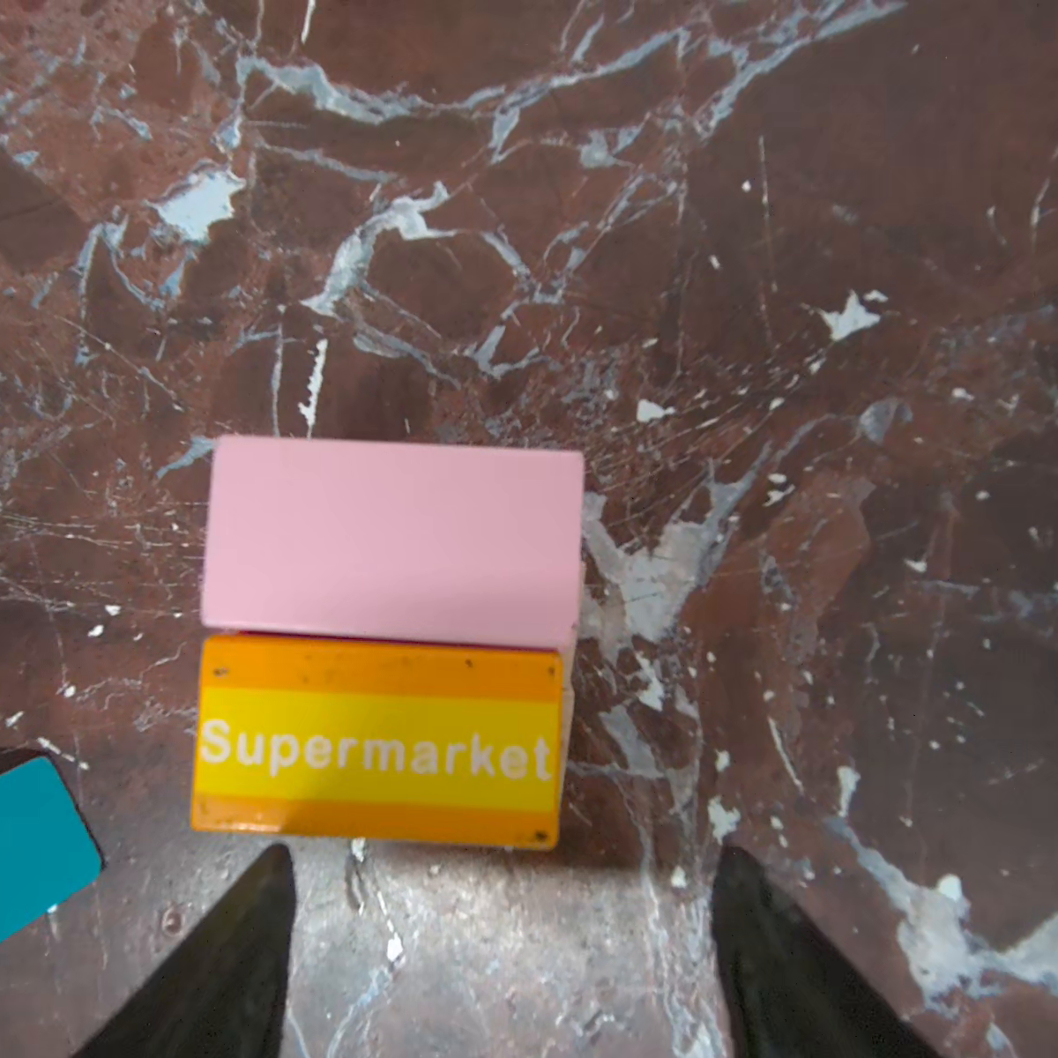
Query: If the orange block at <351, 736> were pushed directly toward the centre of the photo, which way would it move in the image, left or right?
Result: right
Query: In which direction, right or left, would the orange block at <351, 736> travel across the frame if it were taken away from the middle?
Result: left
